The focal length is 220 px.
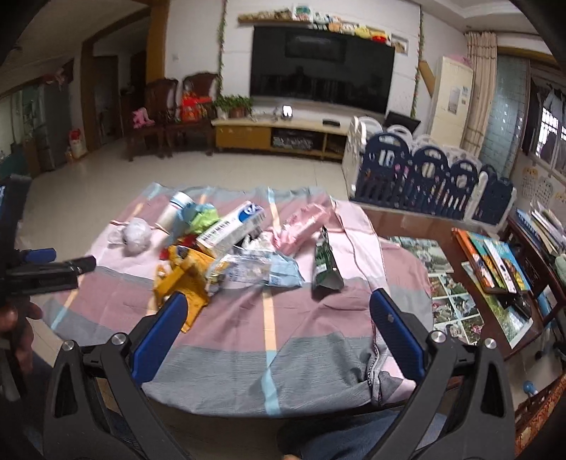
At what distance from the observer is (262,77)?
6.938ft

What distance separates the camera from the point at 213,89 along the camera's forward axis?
7.443ft

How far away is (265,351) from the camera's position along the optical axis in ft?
0.887

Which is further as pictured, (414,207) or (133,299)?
(414,207)

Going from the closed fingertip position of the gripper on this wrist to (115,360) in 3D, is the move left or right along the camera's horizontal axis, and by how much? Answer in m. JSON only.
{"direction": "left", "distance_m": 0.060}

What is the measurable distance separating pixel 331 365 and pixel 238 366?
0.127m

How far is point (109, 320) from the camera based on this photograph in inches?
10.20

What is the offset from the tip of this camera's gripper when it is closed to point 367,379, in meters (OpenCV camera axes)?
(0.106, 0.148, 0.077)

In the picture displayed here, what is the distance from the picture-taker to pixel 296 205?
57.4 centimetres

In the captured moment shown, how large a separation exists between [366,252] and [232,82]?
2661 millimetres

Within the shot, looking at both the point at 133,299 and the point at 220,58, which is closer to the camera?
the point at 133,299

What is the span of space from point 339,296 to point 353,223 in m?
0.253

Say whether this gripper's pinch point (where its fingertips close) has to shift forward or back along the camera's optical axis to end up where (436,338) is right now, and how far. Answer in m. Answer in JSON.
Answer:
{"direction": "back", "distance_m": 0.069}

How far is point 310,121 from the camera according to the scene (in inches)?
91.84

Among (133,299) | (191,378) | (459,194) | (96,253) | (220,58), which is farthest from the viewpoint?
(220,58)

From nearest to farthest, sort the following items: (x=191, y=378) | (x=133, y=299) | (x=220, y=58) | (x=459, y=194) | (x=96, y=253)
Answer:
(x=191, y=378), (x=133, y=299), (x=96, y=253), (x=459, y=194), (x=220, y=58)

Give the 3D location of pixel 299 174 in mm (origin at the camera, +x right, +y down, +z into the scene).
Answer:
(176, -512, 1986)

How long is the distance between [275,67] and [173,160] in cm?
159.9

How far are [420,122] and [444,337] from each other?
2945mm

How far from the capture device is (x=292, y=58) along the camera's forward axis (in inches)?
76.03

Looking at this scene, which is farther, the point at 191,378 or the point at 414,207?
the point at 414,207

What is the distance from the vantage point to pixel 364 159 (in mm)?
1421

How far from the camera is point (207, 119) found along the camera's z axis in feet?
6.817

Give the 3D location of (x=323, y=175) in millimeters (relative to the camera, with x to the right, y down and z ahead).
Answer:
(412, -524, 2024)

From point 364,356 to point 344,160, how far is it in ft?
7.063

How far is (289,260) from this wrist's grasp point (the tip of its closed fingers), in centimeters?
24.6

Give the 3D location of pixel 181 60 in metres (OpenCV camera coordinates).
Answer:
(-1.318, -2.254, 2.021)
